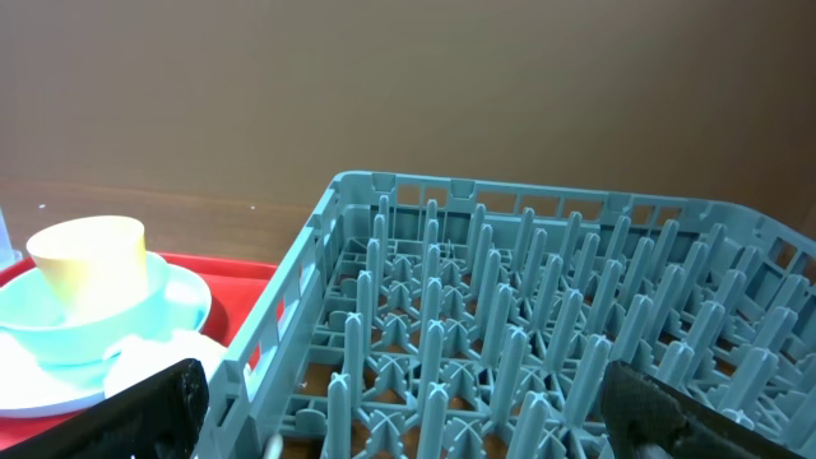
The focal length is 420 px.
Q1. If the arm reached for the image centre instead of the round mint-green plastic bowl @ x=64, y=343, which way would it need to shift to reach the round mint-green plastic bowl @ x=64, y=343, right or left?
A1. left

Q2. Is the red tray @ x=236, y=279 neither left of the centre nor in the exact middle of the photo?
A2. no

